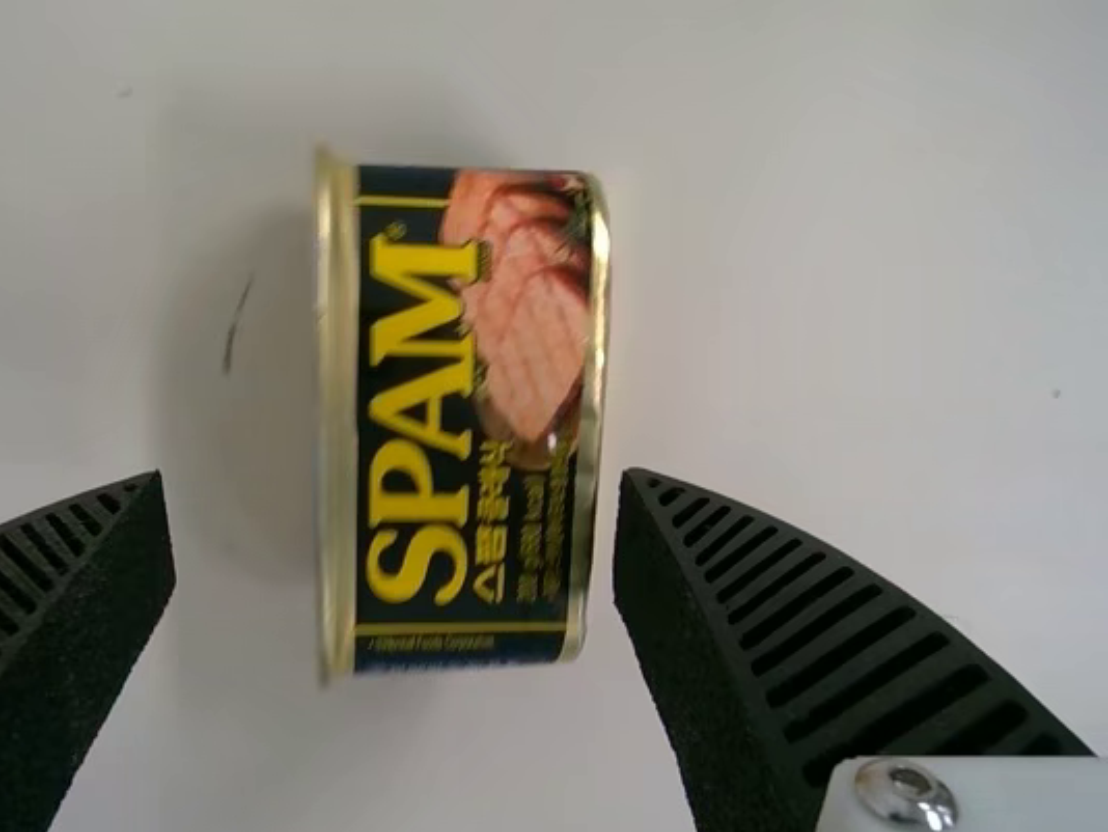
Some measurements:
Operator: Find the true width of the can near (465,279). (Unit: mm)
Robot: 47 mm
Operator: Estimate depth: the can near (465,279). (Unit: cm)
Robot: 13.2 cm
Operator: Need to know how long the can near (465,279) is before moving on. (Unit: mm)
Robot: 86 mm
